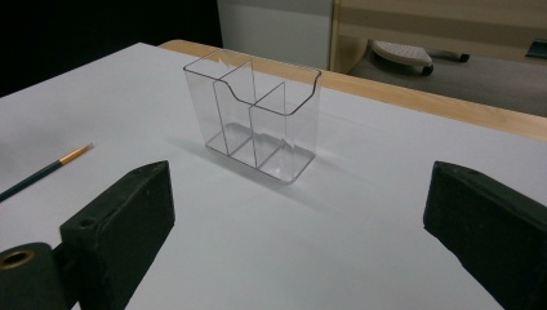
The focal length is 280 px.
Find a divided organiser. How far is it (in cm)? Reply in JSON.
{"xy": [278, 133], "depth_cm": 25.1}
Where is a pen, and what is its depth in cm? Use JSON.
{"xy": [65, 159], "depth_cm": 33.3}
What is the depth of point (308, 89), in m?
0.272
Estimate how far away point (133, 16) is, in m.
1.324
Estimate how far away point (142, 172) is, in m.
0.079
